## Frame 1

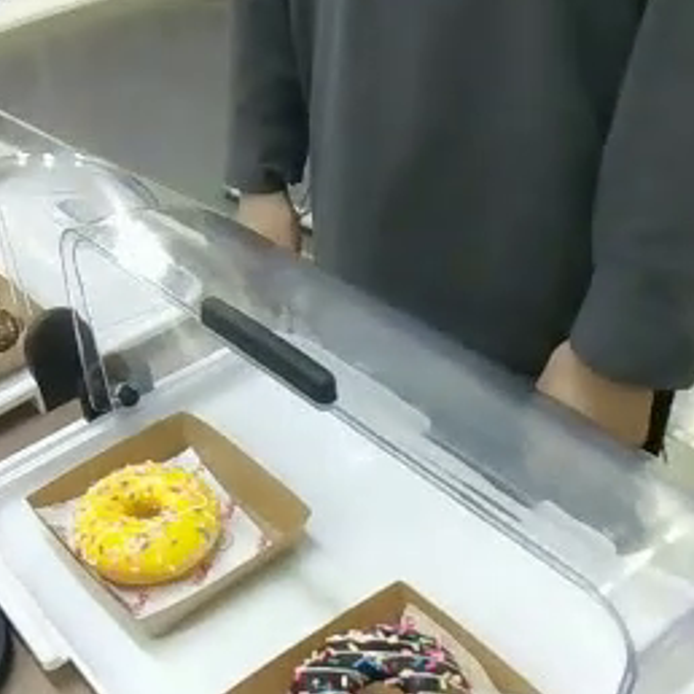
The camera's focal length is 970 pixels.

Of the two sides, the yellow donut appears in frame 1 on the left.
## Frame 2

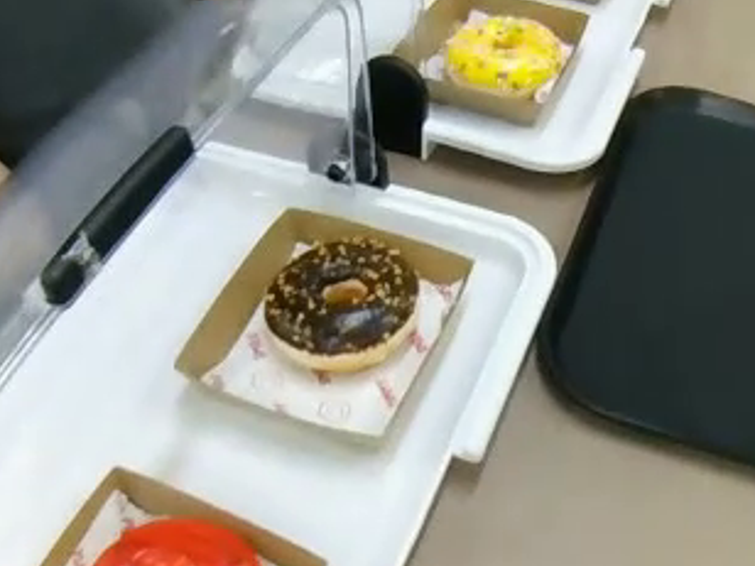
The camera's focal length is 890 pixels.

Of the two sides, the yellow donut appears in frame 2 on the right.
